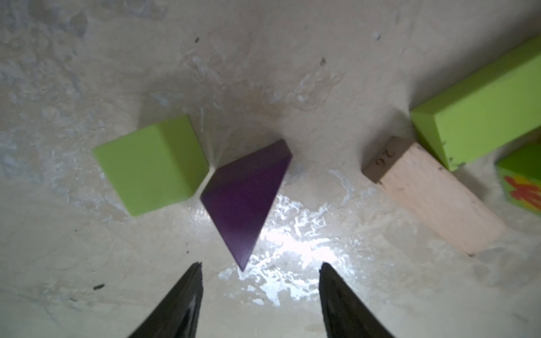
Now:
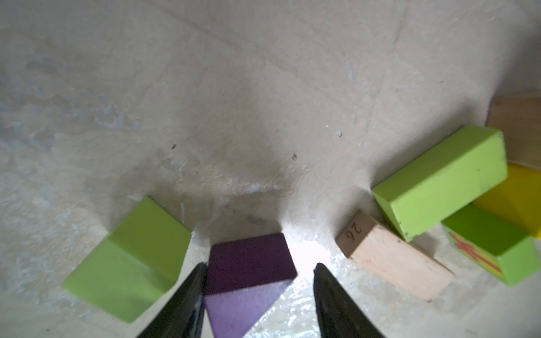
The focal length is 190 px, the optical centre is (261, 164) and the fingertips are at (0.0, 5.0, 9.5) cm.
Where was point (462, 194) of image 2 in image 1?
[531, 113]
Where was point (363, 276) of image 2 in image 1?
[390, 222]
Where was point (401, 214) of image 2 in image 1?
[447, 131]
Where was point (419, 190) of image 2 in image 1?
[473, 101]
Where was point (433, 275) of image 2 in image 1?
[480, 220]
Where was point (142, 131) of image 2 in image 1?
[167, 20]
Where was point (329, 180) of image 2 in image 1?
[360, 95]
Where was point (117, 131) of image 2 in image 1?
[143, 19]
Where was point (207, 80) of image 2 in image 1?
out of view
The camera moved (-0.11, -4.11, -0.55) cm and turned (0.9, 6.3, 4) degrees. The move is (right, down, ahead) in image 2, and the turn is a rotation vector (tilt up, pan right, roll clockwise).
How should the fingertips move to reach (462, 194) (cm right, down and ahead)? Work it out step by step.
Match in image 1: (531, 113)
Lens distortion: small
Without the rotation = (531, 113) rotated by (-0.9, -6.3, -4) degrees = (472, 107)
Shift in y = 107 - 194 = -87 px
Pixels from centre = 107 - 164 = -57 px
Depth = (focal length * move down - pixels from centre * move ahead) / shift = (190 * (-4.11) - (-57) * (-0.55)) / (-87) = (-780.9 - 31.35) / (-87) = -812.25 / (-87) = 9.3 cm
Right of the camera = (x - centre x) * depth / focal length = (462 - 261) * 9.3 / 190 = 9.8 cm
Down from the camera = (y - centre y) * depth / focal length = (194 - 164) * 9.3 / 190 = 1.5 cm
Offset = (right, down, depth) - fingertips = (9.8, 1.5, 9.3) - (0.0, 5.0, 9.5) = (9.8, -3.5, -0.2) cm
Would the fingertips close on that exact spot? no
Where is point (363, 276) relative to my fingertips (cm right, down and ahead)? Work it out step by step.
Match in image 1: (390, 222)
Lens distortion: small
Without the rotation = (390, 222) rotated by (-0.9, -6.3, -4) degrees = (365, 213)
Shift in y = 213 - 276 = -63 px
Pixels from centre = 213 - 164 = 49 px
Depth = (focal length * move down - pixels from centre * move ahead) / shift = (190 * (-4.11) - 49 * (-0.55)) / (-63) = (-780.9 - (-26.95)) / (-63) = -753.95 / (-63) = 12.0 cm
Right of the camera ≈ 6.5 cm
Down from the camera ≈ 6.7 cm
Offset = (right, down, depth) - fingertips = (6.5, 6.7, 12.0) - (0.0, 5.0, 9.5) = (6.5, 1.7, 2.5) cm
Would the fingertips close on that exact spot? no
